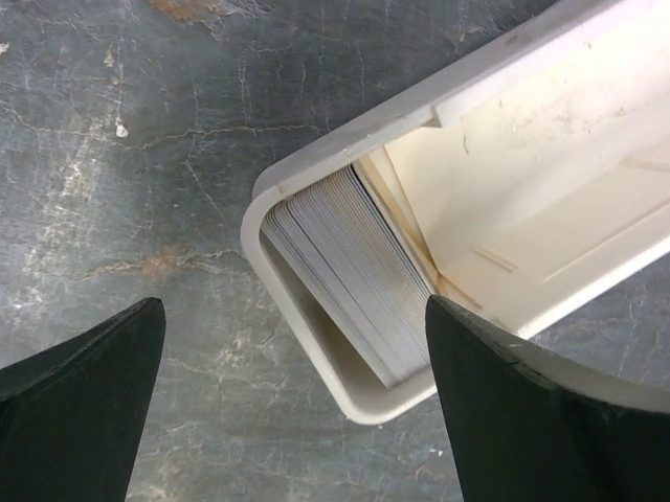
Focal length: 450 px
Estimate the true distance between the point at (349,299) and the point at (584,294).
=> Estimated: 9.0 centimeters.
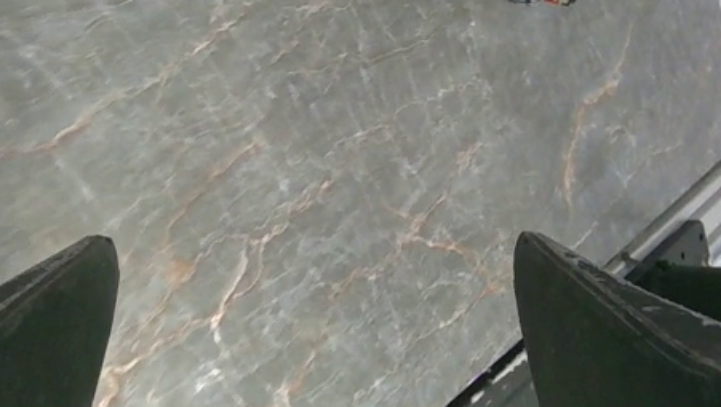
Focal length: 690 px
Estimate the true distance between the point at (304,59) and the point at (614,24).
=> Estimated: 30.9 centimeters.
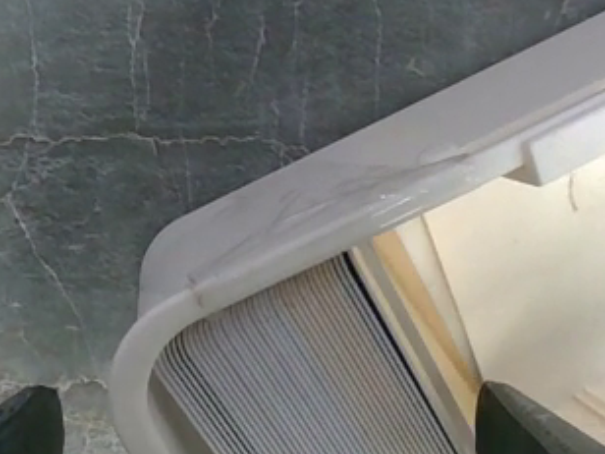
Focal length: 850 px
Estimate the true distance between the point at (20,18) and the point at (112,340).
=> Estimated: 6.6 centimeters.
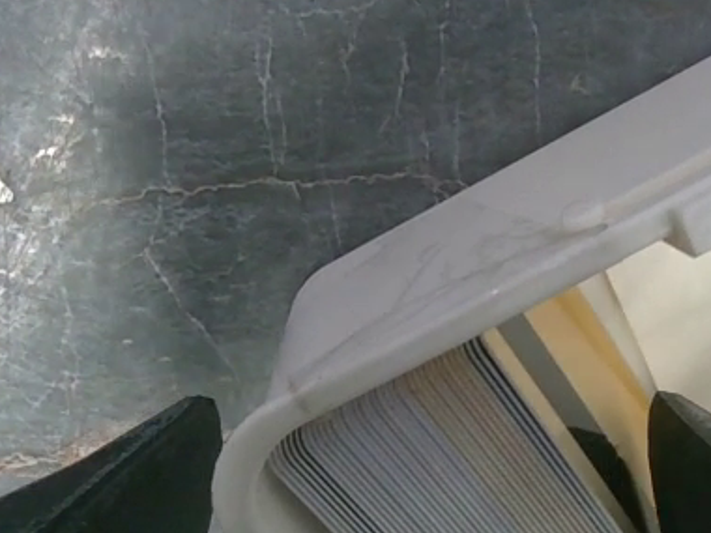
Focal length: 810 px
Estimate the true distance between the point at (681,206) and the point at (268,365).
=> Estimated: 9.4 centimeters.
